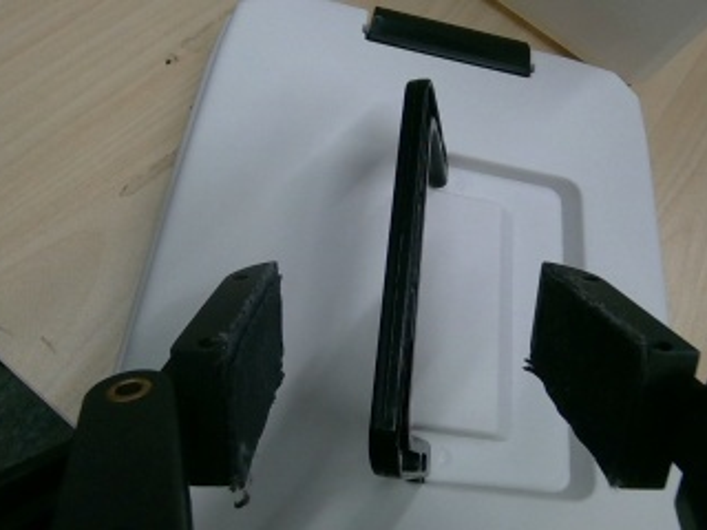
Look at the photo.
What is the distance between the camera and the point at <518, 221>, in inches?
around 6.9 in
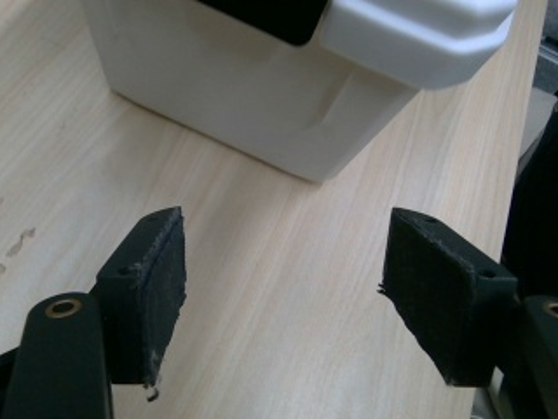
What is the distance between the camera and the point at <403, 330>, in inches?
around 8.8 in
